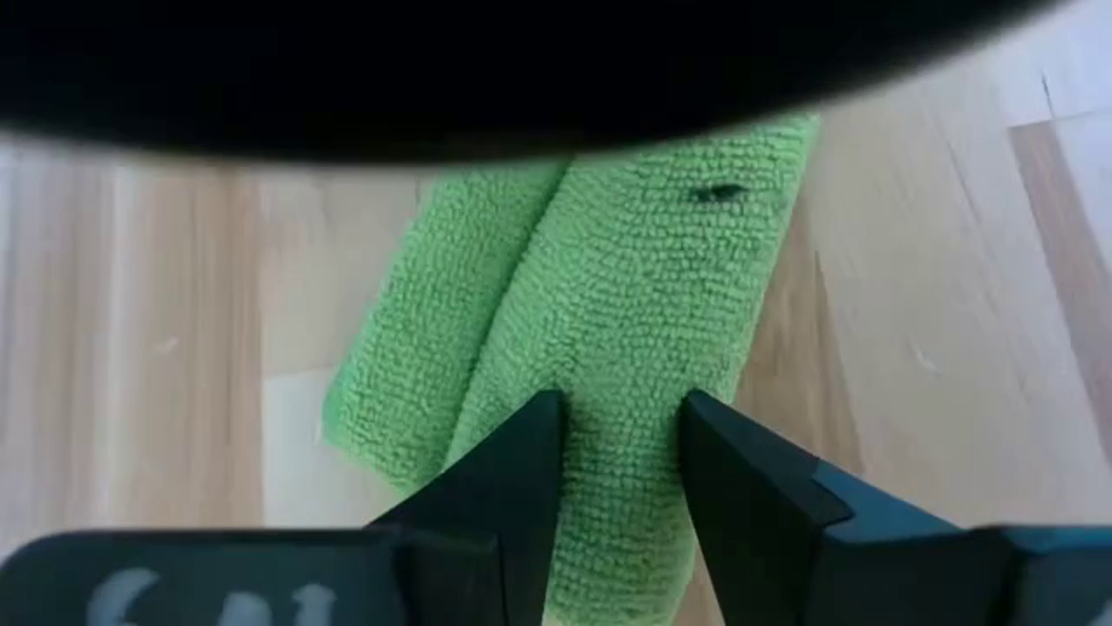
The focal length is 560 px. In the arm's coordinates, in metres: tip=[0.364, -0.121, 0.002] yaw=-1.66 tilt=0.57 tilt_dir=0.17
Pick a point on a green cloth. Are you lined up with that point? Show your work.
Green cloth: pixel (581, 272)
Spot straight below the gripper: (613, 416)
Offset right in the image ≈ -0.006 m
Offset up in the image ≈ 0.029 m
Image right, in the arm's axes = (cos(yaw), sin(yaw)) = (cos(-1.66), sin(-1.66)) = (-0.089, -0.996)
Image up, in the arm's axes = (-sin(yaw), cos(yaw)) = (0.996, -0.089)
Move = offset right × image right + offset up × image up = -0.006 × (-0.089, -0.996) + 0.029 × (0.996, -0.089) = (0.029, 0.003) m
New position = tip + move = (0.364, -0.121) + (0.029, 0.003) = (0.393, -0.118) m
Distance to move = √(0.029² + 0.003²) = 0.029 m
Lined up (within 0.02 m)? 0.029 ≥ 0.02, so no
